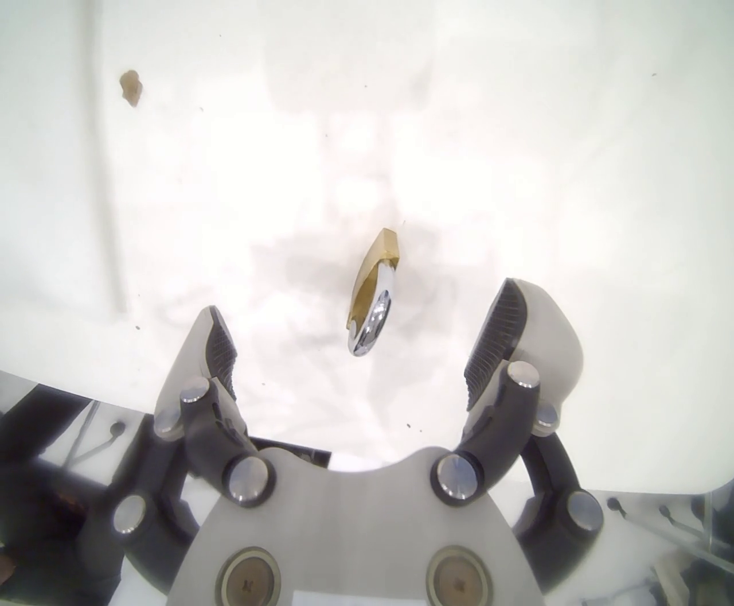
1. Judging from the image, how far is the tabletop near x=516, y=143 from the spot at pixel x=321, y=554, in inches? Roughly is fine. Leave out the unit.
6
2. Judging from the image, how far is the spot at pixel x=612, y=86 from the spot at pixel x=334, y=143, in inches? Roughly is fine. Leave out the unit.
5
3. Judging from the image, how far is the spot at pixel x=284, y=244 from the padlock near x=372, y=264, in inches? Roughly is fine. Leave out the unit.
2
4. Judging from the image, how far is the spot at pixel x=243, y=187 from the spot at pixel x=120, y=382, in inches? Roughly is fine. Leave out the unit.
8
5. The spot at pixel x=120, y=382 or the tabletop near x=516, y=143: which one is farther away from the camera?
spot at pixel x=120, y=382
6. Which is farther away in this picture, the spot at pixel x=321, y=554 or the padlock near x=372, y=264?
padlock near x=372, y=264
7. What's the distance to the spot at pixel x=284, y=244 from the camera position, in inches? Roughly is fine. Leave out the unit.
6
